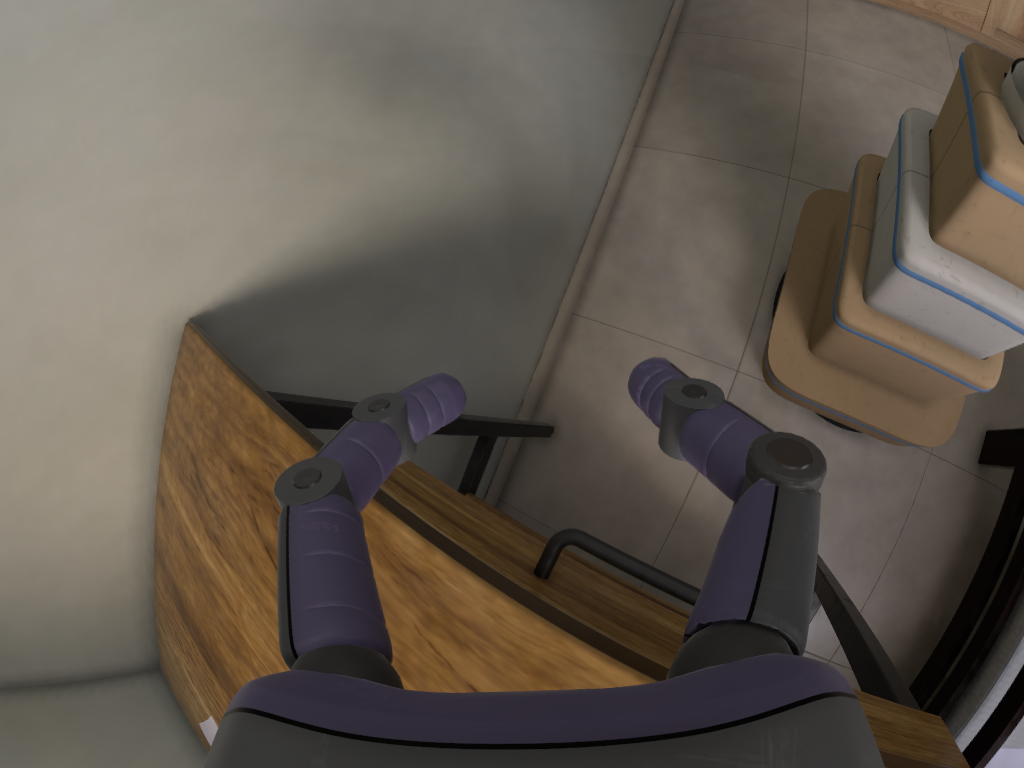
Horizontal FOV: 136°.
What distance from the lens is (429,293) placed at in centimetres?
75.1

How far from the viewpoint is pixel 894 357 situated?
50.1cm

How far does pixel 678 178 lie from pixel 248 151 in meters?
1.140

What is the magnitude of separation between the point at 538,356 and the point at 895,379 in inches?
34.86

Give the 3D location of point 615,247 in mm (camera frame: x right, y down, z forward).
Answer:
(304, -401, 1195)

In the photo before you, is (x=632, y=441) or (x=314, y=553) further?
(x=632, y=441)

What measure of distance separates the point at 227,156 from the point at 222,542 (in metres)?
0.418

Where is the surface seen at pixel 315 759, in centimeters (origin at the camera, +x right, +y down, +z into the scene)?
(-1.9, 3.6, 2.7)

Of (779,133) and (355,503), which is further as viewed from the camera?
(779,133)

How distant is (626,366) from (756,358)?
355 millimetres

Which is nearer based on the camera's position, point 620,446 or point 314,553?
point 314,553

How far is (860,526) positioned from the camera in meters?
0.784

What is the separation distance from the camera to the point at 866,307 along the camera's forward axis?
0.480 metres

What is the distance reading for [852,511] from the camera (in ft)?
2.631

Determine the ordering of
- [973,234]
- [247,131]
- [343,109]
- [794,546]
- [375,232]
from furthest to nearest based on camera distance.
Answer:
1. [375,232]
2. [343,109]
3. [247,131]
4. [973,234]
5. [794,546]

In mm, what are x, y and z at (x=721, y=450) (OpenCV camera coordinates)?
(49, 15, 91)

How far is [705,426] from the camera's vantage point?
3.83 inches

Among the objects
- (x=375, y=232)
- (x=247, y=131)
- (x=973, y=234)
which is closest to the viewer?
(x=973, y=234)

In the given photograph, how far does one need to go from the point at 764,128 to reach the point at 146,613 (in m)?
1.846

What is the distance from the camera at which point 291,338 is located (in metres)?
0.551

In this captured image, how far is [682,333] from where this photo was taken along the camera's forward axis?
1.078 meters

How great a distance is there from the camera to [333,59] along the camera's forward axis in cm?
41.8

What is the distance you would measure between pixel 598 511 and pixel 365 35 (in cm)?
117.0
